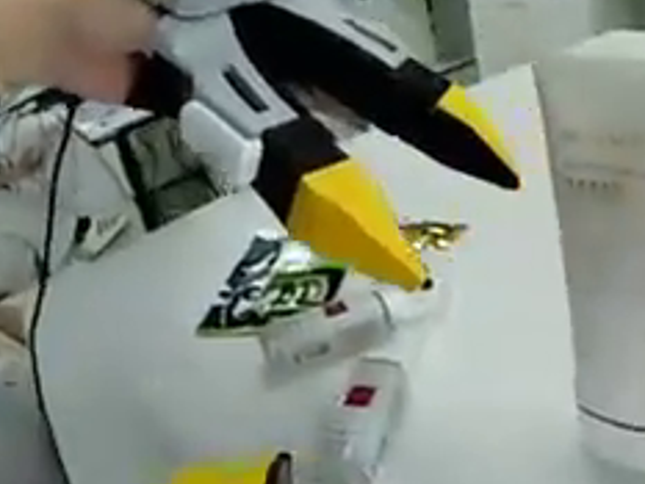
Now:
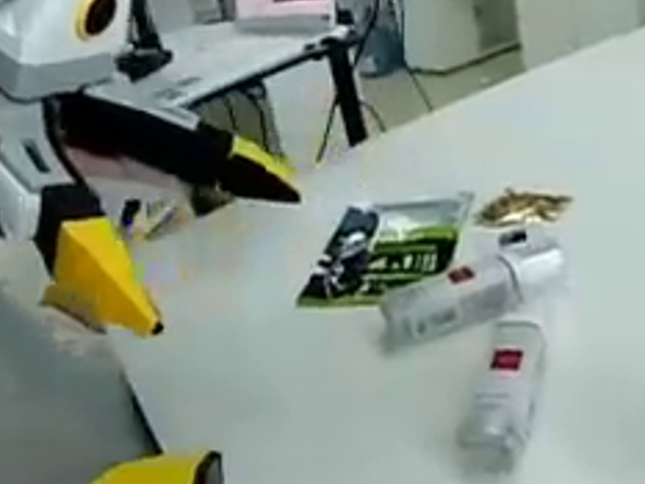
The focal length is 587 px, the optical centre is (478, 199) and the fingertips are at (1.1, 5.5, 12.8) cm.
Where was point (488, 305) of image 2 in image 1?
[356, 340]
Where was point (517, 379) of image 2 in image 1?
[367, 415]
